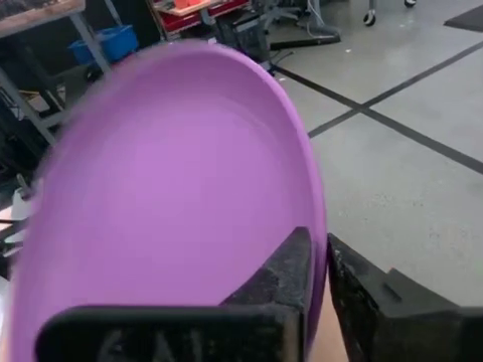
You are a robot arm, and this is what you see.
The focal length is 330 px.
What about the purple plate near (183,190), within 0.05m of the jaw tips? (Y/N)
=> N.
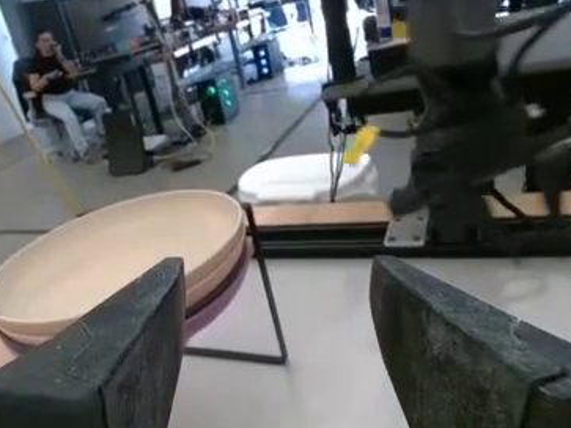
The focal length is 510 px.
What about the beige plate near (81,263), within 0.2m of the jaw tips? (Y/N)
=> N.
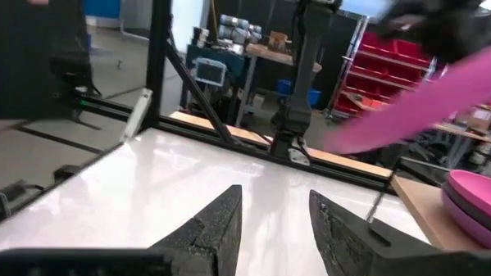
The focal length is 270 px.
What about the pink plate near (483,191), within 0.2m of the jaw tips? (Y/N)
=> N.
